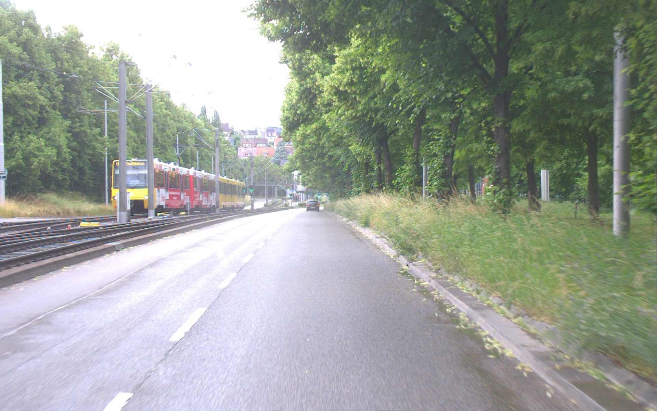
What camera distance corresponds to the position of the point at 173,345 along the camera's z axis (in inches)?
441

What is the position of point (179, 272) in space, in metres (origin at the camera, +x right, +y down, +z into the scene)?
(-2.53, 1.22, 20.22)

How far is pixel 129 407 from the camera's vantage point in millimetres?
8142

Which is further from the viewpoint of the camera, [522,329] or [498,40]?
[498,40]

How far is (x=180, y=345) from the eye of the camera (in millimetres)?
11228

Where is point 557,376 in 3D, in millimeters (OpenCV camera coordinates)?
(1787, 1346, 9067)

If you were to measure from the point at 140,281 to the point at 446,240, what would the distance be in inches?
204

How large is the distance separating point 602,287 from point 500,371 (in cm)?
148

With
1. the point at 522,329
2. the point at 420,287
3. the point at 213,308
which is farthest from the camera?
the point at 420,287

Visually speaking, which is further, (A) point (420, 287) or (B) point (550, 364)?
(A) point (420, 287)

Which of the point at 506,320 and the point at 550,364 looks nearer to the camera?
the point at 550,364

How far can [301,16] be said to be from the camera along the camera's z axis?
22245 millimetres

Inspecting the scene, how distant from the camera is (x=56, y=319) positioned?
522 inches

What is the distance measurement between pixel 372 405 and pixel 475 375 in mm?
1647

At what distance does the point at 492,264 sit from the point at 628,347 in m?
7.91

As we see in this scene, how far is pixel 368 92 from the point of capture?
40.2 metres

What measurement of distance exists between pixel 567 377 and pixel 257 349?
3.33 meters

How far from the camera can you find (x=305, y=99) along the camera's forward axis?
5167 cm

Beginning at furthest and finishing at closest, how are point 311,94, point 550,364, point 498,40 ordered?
1. point 311,94
2. point 498,40
3. point 550,364

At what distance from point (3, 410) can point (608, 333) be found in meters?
4.17

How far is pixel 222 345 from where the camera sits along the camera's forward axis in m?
11.4

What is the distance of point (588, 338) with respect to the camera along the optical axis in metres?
8.35

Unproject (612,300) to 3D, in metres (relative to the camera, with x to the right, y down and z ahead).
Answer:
(2.14, 0.74, 8.79)
